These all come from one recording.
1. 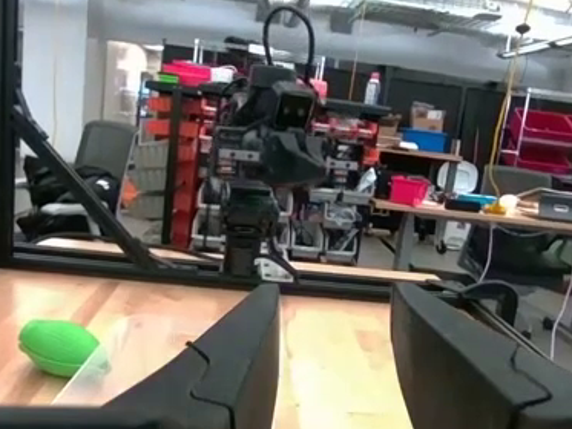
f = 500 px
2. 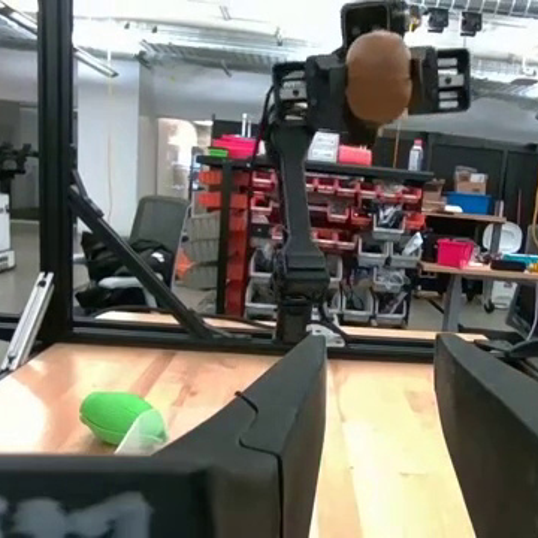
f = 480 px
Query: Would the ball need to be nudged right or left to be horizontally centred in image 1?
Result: right
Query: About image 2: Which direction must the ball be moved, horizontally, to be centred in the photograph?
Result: left
